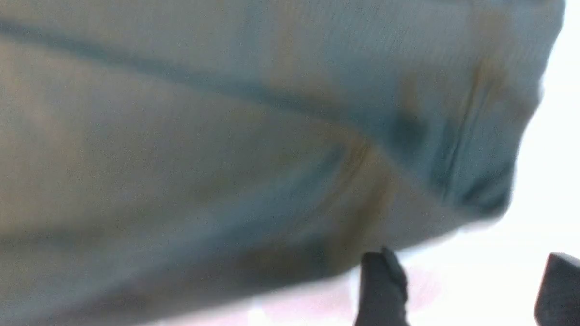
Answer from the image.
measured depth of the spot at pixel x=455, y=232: 18 centimeters
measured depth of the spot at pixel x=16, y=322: 19 centimeters
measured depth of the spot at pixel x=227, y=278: 19 centimeters
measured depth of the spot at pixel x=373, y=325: 8 centimeters
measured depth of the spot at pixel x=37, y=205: 17 centimeters
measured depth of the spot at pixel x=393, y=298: 9 centimeters
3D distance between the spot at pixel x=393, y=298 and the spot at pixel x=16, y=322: 17 centimeters
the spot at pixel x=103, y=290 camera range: 19 centimeters
